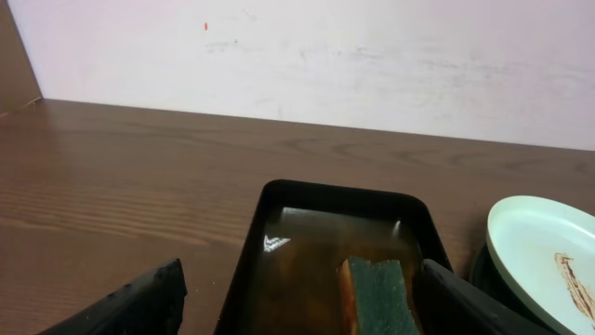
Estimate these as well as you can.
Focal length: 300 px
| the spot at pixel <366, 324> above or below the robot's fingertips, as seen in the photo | below |
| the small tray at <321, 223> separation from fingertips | 26.0 centimetres |
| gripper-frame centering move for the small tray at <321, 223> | right by 2.5 centimetres, then down by 14.1 centimetres |
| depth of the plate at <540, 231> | 34.2 centimetres |
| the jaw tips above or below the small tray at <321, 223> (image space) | below |
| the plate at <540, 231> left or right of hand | right |
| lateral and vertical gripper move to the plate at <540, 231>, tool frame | right by 27.5 centimetres, then down by 14.3 centimetres |
